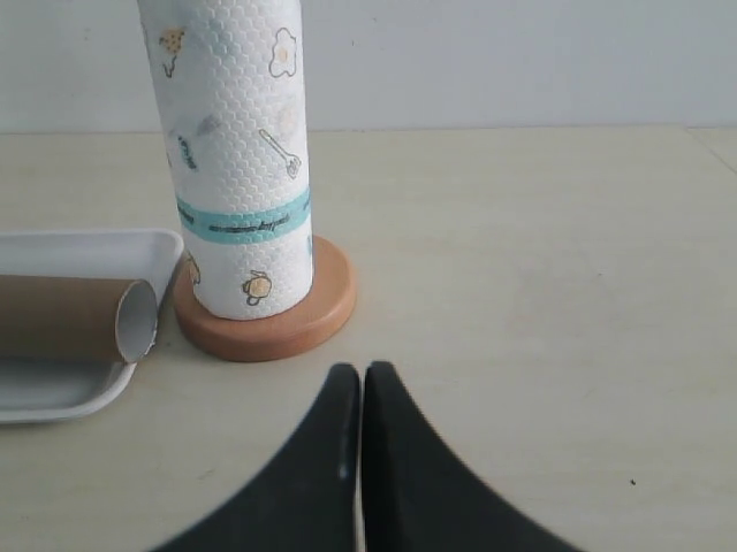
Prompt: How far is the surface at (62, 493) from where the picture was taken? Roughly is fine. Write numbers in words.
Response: Twenty-nine centimetres.

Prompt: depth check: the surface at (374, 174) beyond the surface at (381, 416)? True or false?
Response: True.

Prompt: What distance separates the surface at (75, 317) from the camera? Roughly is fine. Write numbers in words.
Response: Thirty-three centimetres.

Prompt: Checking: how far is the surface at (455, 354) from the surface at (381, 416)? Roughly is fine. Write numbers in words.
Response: Twenty-eight centimetres.

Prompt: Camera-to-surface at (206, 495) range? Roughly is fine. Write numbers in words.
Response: Twenty-nine centimetres.

